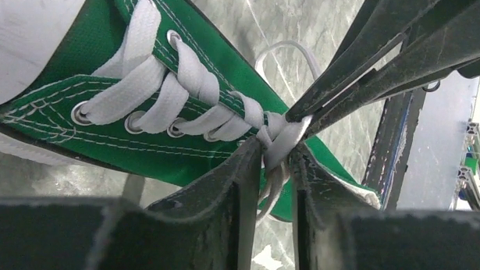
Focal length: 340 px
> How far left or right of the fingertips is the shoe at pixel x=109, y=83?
left: 5.4 cm
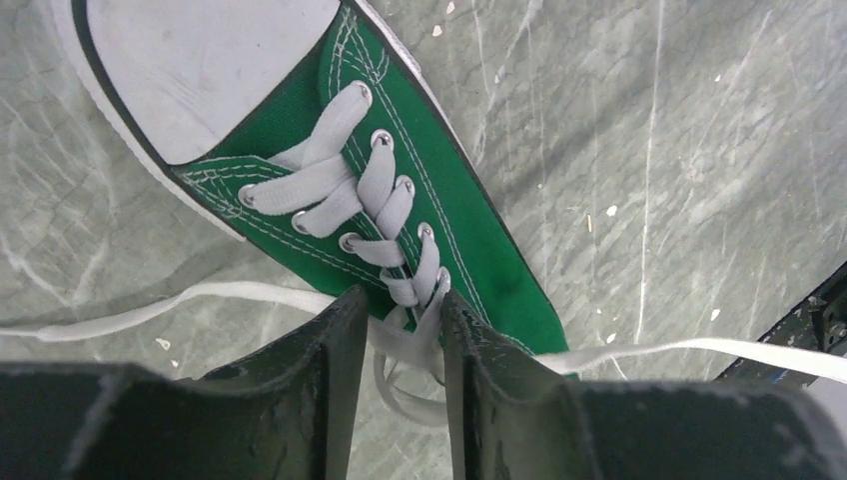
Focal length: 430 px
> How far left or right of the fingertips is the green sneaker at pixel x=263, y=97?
left: 4.0 cm
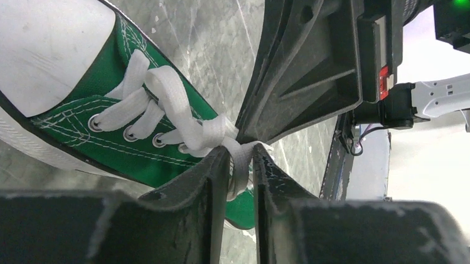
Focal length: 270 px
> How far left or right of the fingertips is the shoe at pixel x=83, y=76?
left: 7.2 cm
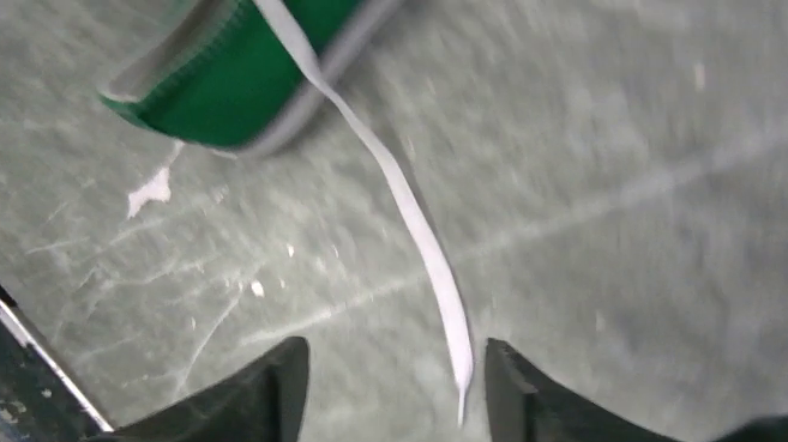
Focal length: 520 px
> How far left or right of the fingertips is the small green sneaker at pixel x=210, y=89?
left: 7.7 cm
